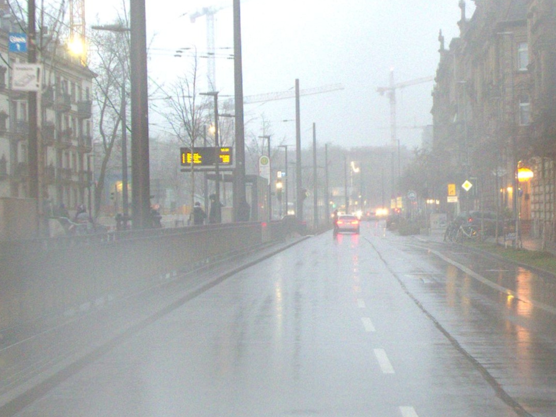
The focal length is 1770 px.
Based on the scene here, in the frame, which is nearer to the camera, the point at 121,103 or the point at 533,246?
the point at 121,103

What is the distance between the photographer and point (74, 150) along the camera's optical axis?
19.8 metres

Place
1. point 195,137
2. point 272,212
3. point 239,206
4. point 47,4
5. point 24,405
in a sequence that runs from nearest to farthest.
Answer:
point 24,405 < point 47,4 < point 195,137 < point 239,206 < point 272,212

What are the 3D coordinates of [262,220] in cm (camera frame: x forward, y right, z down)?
(6137, -53, 43)

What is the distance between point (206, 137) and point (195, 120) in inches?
21.7

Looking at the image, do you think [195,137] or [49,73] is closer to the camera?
[49,73]

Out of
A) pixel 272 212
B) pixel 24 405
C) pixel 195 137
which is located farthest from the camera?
pixel 272 212

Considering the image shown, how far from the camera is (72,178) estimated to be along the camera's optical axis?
64.8 feet

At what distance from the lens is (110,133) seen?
19.9 m

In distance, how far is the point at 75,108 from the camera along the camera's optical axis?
779 inches

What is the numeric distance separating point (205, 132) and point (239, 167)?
861cm

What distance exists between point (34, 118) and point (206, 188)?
27.8m

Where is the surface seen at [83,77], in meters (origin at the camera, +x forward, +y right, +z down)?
(19.80, -2.17, -1.46)

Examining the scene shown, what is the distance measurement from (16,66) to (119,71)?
3.74 feet

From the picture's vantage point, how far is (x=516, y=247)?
76261 millimetres

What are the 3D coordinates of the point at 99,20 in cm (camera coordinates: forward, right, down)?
(1975, -198, -208)

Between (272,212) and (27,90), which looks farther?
(272,212)

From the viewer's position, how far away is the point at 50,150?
65.0 feet

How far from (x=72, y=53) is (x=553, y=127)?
1550 inches

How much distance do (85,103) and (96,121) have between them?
253 mm

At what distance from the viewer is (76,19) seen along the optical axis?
19.8 m

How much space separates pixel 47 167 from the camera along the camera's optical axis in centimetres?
1970

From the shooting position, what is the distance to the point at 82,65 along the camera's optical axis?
65.1 ft
